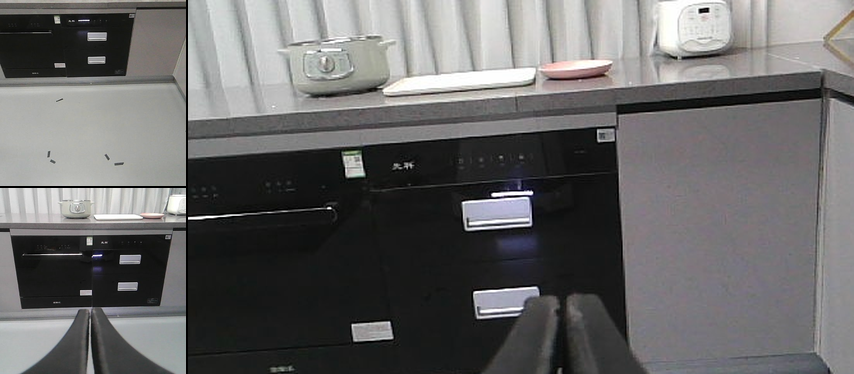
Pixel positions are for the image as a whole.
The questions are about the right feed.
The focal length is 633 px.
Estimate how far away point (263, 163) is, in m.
1.492
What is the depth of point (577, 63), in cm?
177.5
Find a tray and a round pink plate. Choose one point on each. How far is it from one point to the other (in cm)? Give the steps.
Tray: pixel (460, 79), depth ≈ 173.4 cm
Round pink plate: pixel (577, 66), depth ≈ 165.4 cm
Difference across the image ≈ 32.0 cm
Depth difference = 173.4 - 165.4 = 8.0 cm
Distance = sqrt(difference across the image^2 + depth difference^2) = sqrt(32.0^2 + 8.0^2) = 33.0 cm
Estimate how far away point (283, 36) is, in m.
2.062
